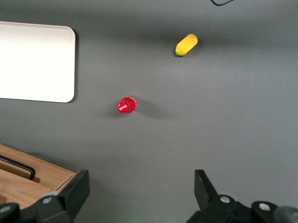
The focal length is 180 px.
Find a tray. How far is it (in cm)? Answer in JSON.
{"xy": [36, 61], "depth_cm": 64.2}
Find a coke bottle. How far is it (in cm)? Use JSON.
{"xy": [127, 106], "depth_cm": 47.7}
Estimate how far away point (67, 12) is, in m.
0.622
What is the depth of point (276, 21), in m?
0.623
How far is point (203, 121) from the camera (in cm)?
66.5
